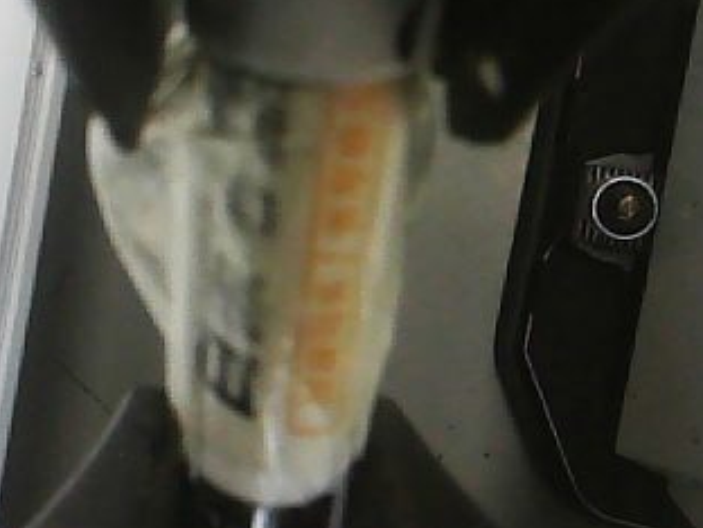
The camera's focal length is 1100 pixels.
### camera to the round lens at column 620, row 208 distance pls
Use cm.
86.9 cm

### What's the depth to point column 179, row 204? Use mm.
85 mm

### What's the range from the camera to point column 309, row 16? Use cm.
6.8 cm

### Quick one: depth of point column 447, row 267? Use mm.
1057 mm

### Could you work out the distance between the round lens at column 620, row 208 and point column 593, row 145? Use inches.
3.0 in

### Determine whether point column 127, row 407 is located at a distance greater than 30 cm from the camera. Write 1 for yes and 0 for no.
0

